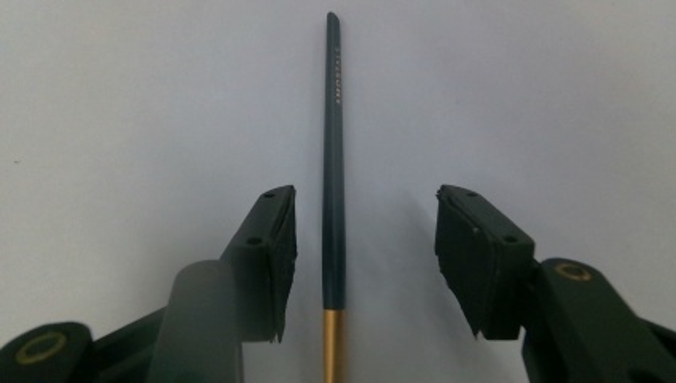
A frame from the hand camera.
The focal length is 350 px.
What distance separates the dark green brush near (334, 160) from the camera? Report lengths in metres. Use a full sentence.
From the viewpoint of this photo, the dark green brush near (334, 160) is 0.125m away.
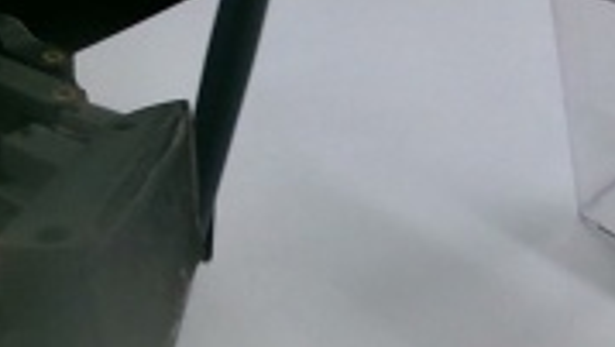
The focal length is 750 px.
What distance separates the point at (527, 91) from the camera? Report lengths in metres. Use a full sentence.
From the viewpoint of this photo, the point at (527, 91) is 0.351m away.
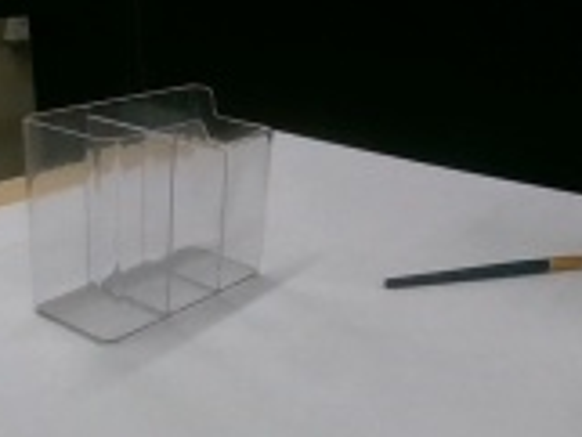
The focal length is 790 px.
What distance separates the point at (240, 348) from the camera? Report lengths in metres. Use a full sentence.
From the viewpoint of this photo, the point at (240, 348) is 0.375m away.
